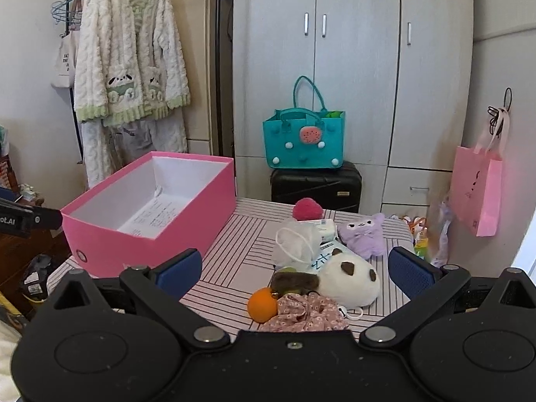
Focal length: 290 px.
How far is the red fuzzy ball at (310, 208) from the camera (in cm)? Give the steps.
True size ≈ 5.7 cm
Endpoints: (292, 210), (322, 207)
Apparent size = √((322 - 292)² + (210 - 207)²) = 30 px
Distance from the camera = focal length · true size / apparent size = 290 · 5.7 / 30 = 55.1 cm
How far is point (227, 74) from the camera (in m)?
1.339
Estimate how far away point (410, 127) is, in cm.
117.7
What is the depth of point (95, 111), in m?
0.840
